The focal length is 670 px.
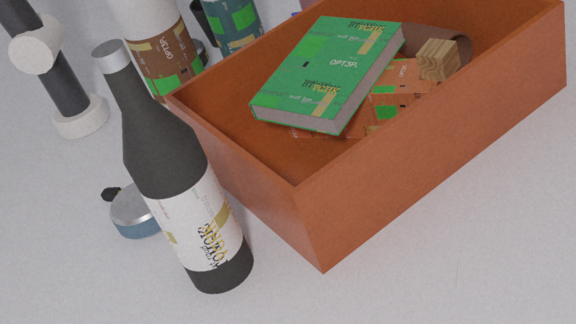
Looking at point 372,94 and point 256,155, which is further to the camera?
point 256,155

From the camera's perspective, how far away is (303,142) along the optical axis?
910mm

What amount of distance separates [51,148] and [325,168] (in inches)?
23.52

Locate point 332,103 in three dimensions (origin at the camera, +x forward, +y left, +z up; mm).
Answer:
(790, -52, 69)

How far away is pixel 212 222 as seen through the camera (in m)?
0.693

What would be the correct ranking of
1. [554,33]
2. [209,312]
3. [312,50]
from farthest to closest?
[312,50]
[554,33]
[209,312]

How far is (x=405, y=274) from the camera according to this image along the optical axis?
69.6 cm

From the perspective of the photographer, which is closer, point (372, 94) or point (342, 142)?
point (372, 94)

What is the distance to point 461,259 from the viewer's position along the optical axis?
69.0cm

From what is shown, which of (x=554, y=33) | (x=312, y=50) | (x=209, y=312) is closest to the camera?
(x=209, y=312)

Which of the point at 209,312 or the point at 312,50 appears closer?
the point at 209,312

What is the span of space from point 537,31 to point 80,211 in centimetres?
63.9

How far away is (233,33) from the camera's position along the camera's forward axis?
1.010 meters

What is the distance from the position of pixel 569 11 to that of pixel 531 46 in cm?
24.5

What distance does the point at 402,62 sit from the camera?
0.854m

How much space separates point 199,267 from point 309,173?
207 mm

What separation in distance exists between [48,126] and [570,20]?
33.27 inches

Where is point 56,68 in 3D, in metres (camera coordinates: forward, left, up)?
(1.030, 0.355, 0.143)

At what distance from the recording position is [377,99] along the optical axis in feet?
2.709

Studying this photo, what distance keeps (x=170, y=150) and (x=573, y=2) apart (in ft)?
2.202

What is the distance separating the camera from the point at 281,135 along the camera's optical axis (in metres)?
0.936

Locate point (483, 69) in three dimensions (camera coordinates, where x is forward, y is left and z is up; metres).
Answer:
(0.740, -0.215, 0.102)

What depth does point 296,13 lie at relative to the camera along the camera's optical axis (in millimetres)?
1188
